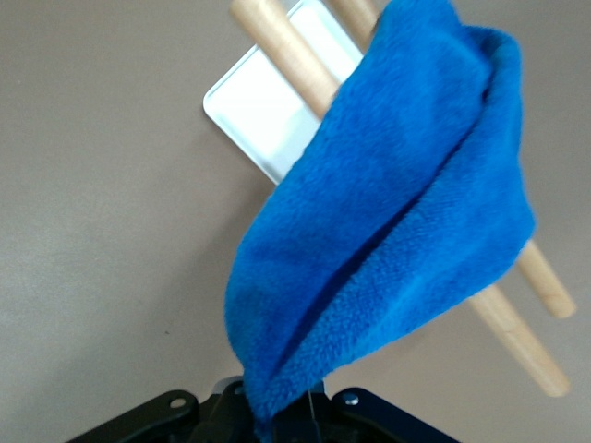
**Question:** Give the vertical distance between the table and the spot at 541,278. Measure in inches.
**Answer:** 3.9 in

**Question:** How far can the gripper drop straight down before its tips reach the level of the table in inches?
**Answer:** 4.6 in

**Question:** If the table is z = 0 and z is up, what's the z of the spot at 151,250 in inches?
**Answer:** 0.0 in

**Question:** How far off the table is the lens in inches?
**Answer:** 10.4 in

